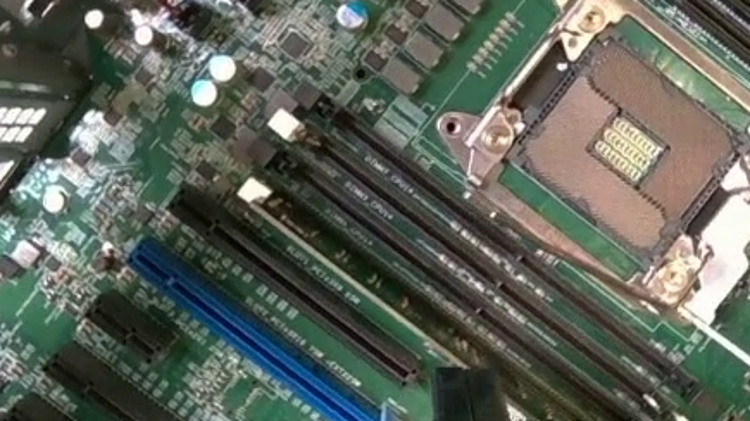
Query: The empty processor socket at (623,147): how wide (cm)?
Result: 5.9
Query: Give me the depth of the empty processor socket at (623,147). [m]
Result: 0.212
